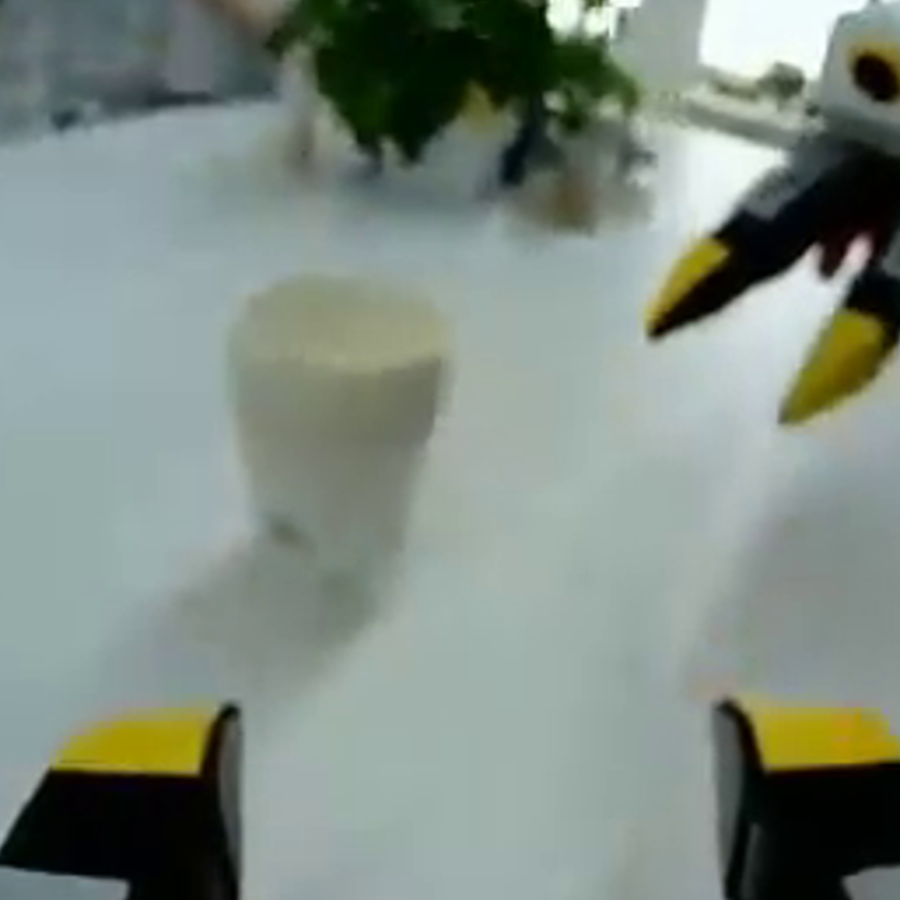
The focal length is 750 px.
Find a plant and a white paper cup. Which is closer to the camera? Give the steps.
Plant: at (411, 29), depth ≈ 64.1 cm
White paper cup: at (334, 355), depth ≈ 22.1 cm
Comparison: 22.1 < 64.1
Answer: white paper cup
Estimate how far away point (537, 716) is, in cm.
24.3
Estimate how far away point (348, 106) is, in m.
0.73
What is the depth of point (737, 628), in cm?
29.0
